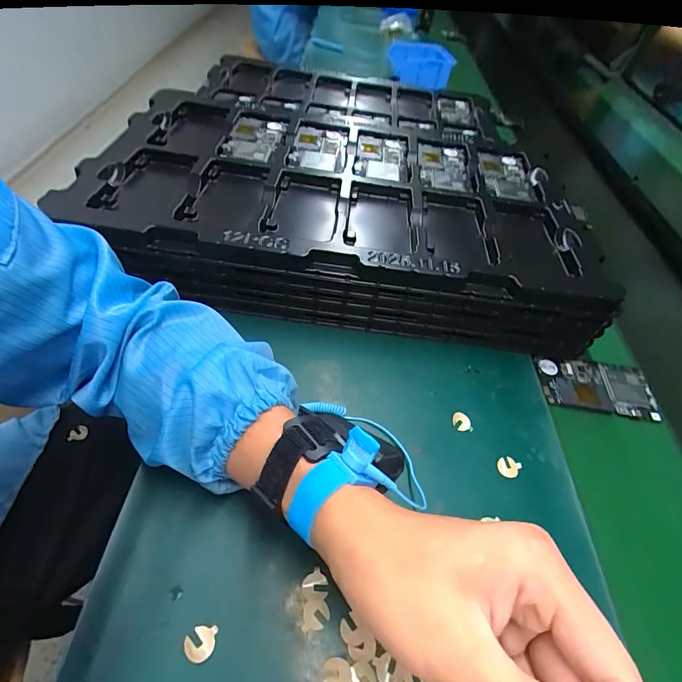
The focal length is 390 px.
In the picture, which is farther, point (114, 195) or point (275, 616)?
point (114, 195)

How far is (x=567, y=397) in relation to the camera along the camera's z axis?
408 millimetres

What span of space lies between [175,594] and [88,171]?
39.8 centimetres

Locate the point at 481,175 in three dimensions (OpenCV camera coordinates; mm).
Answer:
(189, -222, 521)

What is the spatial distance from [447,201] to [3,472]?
1.889 feet

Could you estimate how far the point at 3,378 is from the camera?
252mm

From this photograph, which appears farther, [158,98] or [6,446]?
[158,98]

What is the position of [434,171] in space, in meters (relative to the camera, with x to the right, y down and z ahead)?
(0.124, -0.224, 0.516)

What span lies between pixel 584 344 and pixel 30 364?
49.5 cm

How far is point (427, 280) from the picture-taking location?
0.372 metres

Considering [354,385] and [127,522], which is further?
[354,385]

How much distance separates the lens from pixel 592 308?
1.230 ft

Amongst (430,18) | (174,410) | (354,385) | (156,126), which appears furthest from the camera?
(430,18)

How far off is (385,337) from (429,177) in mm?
238

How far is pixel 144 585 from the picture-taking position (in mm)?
254

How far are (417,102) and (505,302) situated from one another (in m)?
0.554

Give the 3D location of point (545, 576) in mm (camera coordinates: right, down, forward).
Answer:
(85, 98, 161)

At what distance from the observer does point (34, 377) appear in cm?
27.2

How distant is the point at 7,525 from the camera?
0.402m

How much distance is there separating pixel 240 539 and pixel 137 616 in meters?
0.072

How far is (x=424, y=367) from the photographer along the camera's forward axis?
1.300ft

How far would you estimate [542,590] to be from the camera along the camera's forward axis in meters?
0.160

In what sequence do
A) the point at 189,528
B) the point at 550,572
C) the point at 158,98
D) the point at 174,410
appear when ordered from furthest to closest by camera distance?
the point at 158,98 > the point at 189,528 > the point at 174,410 > the point at 550,572
